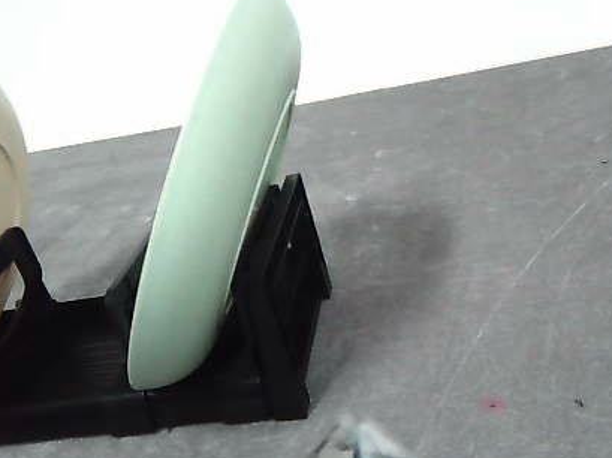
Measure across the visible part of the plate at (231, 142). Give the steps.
Real size ≈ 17.5 cm
Edge pixels: (143, 388), (282, 0)
Size in pixels = √((282 - 143)² + (388 - 0)²) = 412 px
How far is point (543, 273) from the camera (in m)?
0.386
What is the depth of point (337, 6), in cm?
71.2
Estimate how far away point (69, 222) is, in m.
0.611
